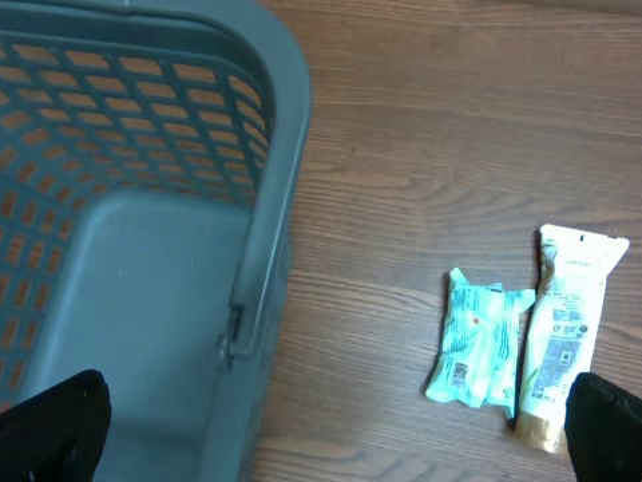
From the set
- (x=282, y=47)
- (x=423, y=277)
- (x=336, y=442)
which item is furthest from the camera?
(x=423, y=277)

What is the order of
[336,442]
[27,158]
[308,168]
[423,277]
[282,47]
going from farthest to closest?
[308,168] → [423,277] → [336,442] → [27,158] → [282,47]

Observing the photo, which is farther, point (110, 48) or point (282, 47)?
point (110, 48)

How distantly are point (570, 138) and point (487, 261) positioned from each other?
175 mm

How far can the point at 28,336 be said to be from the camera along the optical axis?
0.41 m

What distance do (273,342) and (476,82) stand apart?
1.228 feet

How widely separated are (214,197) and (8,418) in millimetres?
380

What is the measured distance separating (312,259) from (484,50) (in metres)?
0.33

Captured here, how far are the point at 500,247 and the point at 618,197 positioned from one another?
141 millimetres

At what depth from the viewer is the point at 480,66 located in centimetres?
51.0

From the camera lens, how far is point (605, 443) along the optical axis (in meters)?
0.07

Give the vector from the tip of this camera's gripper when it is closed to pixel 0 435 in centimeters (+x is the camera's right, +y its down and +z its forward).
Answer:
(-5.0, -0.4, -2.9)

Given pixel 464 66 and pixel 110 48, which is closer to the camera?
pixel 110 48

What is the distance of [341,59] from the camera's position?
0.53 m

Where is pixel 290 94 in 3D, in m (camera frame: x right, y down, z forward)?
(-0.014, -0.067, 0.200)

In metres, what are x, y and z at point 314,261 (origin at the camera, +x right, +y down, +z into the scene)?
(-0.006, 0.022, 0.464)

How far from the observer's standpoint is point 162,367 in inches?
16.67

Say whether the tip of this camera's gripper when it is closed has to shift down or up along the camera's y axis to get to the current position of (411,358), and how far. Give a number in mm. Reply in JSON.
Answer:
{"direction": "down", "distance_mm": 83}

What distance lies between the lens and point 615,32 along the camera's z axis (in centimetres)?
50.7

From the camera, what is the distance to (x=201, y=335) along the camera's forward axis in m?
0.43

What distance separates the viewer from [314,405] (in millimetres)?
428

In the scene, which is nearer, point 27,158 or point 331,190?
point 27,158

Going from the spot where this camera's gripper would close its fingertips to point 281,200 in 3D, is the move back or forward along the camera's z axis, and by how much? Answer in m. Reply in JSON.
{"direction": "forward", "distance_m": 0.091}

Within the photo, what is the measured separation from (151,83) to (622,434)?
0.30 meters

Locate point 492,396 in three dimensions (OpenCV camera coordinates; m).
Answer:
(0.156, 0.142, 0.389)

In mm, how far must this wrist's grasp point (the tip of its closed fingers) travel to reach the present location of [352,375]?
352

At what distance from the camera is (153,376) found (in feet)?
1.38
